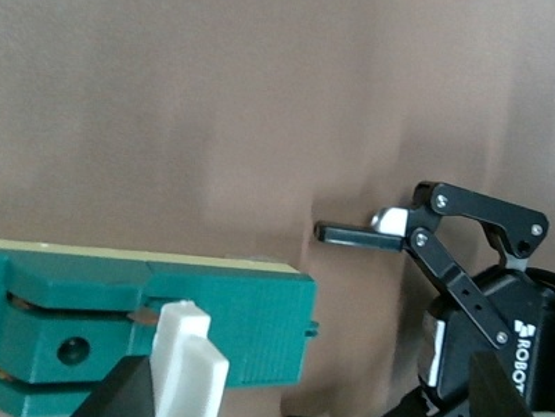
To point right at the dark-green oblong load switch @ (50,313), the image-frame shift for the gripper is up.
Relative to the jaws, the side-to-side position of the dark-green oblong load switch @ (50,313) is 0.077 m left.
